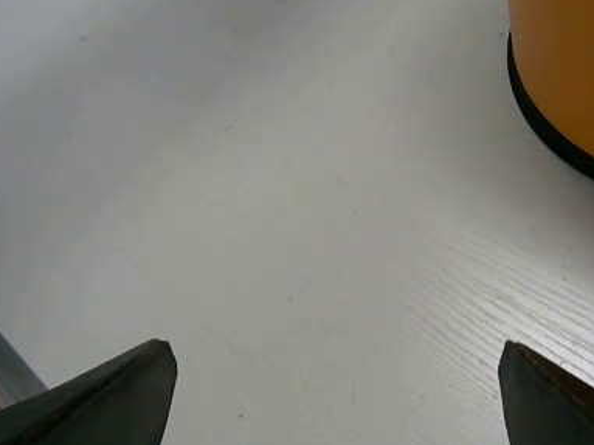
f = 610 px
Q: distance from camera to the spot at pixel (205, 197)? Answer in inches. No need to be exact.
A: 16 inches.
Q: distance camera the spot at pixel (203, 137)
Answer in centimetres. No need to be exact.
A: 44 centimetres.
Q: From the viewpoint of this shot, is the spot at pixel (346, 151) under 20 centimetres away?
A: Nope.
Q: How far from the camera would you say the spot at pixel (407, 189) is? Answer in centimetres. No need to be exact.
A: 35 centimetres.
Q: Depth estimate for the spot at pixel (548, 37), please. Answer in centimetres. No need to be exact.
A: 27 centimetres.
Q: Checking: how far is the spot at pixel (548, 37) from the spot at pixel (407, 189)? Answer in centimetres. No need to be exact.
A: 11 centimetres.
